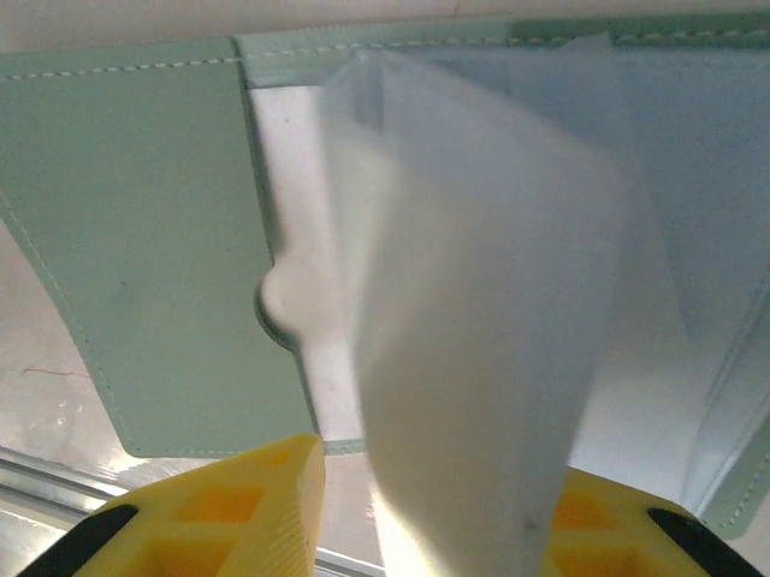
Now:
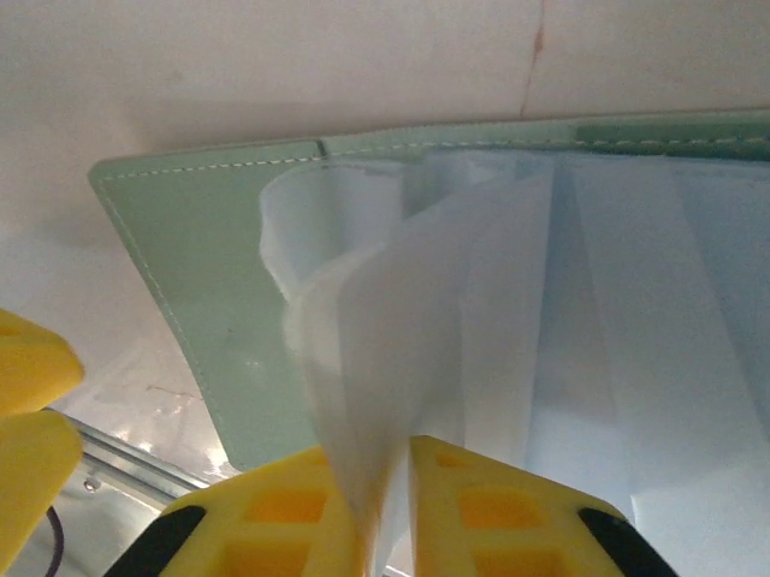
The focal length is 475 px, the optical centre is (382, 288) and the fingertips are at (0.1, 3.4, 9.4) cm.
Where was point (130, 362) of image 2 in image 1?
[0, 340]
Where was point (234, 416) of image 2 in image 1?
[128, 392]
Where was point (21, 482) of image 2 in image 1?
out of view
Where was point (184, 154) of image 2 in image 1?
[68, 52]
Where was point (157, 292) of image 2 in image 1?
[24, 240]
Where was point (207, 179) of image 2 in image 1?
[95, 86]
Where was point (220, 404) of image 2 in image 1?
[111, 378]
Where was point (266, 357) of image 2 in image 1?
[169, 314]
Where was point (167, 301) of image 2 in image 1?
[38, 250]
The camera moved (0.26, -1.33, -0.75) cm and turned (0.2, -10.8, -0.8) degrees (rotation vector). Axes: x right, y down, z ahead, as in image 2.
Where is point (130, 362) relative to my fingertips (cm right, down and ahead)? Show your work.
Same point in image 1: (0, 340)
Lens distortion: small
Without the rotation = (0, 340) rotated by (-0.2, 10.8, 0.8) degrees = (129, 331)
Parallax in y = 331 − 362 = -31 px
Pixels from centre = 331 − 288 = 43 px
Depth = (focal length × move down − pixels from centre × move ahead) ÷ parallax = (475 × (-1.33) − 43 × (-0.75)) ÷ (-31) = (-631.75 − (-32.25)) ÷ (-31) = -599.5 ÷ (-31) = 19.3 cm
Right of the camera = (x − centre x) × depth ÷ focal length = (130 − 382) × 19.3 ÷ 475 = -10.2 cm
Down from the camera = (y − centre y) × depth ÷ focal length = (362 − 288) × 19.3 ÷ 475 = 3.0 cm
Offset = (right, down, depth) − fingertips = (-10.2, 3.0, 19.3) − (0.1, 3.4, 9.4) = (-10.3, -0.4, 9.9) cm
If I closed now, would that point be between the fingertips? no
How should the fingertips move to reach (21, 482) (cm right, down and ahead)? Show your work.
Same point in image 1: out of view, so can't triangulate
Estimated depth ≈ 9.3 cm
Right of the camera ≈ -7.2 cm
Down from the camera ≈ 3.9 cm
Offset = (right, down, depth) − fingertips = (-7.2, 3.9, 9.3) − (0.1, 3.4, 9.4) = (-7.3, 0.5, -0.1) cm
If I closed now, would that point be between the fingertips? no
